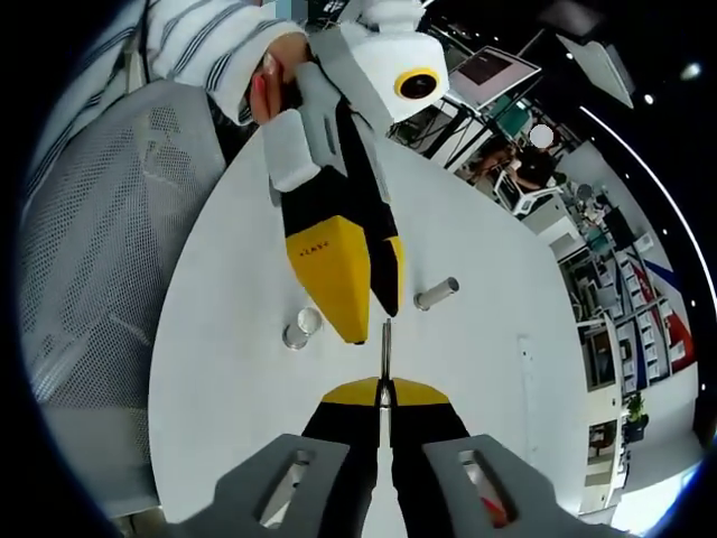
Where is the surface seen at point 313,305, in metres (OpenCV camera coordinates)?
(-0.064, 0.033, 0.244)

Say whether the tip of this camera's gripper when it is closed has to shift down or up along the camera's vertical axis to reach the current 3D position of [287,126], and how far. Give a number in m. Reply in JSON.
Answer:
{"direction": "up", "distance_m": 0.122}

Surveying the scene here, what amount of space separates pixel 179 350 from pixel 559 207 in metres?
3.785

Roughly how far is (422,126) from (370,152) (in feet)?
8.572

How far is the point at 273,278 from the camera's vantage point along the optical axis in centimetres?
23.5

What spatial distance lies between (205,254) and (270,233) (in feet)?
0.267

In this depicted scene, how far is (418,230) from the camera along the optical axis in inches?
15.34

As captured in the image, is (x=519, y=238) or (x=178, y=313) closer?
(x=178, y=313)

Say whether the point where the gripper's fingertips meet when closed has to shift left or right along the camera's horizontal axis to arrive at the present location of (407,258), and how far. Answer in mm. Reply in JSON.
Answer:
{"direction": "right", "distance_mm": 45}

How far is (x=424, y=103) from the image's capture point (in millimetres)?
119

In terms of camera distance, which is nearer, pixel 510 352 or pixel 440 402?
pixel 440 402

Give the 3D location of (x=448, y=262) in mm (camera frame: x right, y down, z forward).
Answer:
(127, -20, 391)

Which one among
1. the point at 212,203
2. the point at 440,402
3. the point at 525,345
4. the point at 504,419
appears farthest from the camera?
the point at 525,345

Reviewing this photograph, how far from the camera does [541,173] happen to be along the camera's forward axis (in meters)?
1.581

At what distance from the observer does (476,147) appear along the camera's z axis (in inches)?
71.18

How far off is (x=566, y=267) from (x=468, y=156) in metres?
3.603

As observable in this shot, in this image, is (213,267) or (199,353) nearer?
(199,353)

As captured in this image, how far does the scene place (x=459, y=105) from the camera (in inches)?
18.27

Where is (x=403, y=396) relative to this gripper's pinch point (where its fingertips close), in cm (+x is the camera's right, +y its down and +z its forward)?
(0.9, -1.1, -3.6)

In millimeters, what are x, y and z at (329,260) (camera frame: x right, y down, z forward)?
(-16, -5, 84)

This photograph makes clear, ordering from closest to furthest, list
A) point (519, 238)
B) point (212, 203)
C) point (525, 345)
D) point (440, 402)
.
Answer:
point (440, 402)
point (212, 203)
point (525, 345)
point (519, 238)

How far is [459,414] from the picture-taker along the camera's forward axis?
0.266 meters

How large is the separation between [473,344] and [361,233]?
12.45 inches

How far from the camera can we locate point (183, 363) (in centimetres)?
15.0

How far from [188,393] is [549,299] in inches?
33.39

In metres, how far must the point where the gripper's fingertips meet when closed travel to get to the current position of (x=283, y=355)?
0.121

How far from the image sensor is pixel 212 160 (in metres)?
0.235
